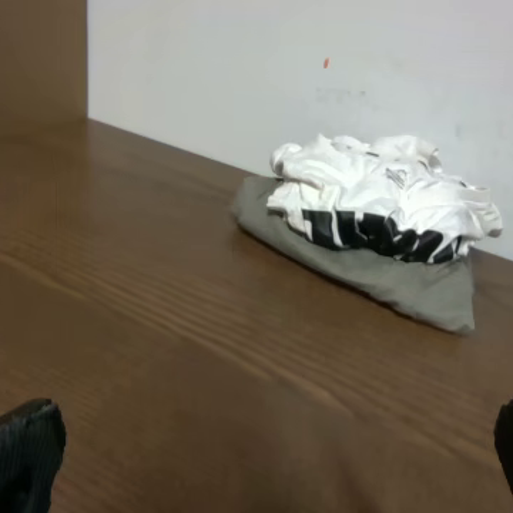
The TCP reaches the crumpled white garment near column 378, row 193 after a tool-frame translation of 0.091 m right, 0.066 m down and 0.351 m forward.
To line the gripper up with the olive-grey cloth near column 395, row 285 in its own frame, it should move 0.105 m right and 0.140 m down.
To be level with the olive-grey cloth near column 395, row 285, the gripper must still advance 0.303 m.
